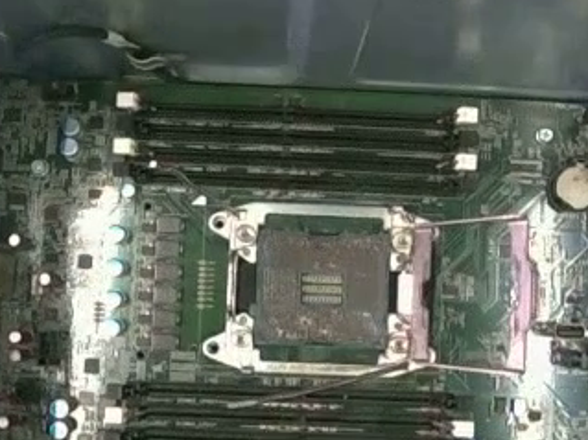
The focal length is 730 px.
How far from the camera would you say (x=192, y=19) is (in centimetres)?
26.2

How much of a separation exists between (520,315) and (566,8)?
0.471 ft

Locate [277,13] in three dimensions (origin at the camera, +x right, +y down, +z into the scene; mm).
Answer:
(-6, -69, 251)

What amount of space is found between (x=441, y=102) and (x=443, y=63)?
1.38 inches

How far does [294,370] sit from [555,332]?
11.9 cm

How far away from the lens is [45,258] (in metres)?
0.327

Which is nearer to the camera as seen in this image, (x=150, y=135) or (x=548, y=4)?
(x=548, y=4)

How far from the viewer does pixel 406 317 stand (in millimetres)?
322

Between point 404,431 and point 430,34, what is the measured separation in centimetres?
16.8

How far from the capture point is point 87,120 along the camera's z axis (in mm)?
335

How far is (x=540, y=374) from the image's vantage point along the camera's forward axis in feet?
1.066

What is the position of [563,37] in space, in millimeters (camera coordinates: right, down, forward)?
(96, -65, 264)

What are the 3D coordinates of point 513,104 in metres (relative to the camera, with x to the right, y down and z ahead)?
(0.101, -0.053, 0.339)

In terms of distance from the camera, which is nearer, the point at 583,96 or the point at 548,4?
the point at 548,4

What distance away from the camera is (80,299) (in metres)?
0.325

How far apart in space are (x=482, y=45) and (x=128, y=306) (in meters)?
0.185

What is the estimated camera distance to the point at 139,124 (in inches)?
12.72

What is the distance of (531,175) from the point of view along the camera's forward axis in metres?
0.335

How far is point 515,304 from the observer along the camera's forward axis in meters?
0.327

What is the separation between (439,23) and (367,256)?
0.109 m
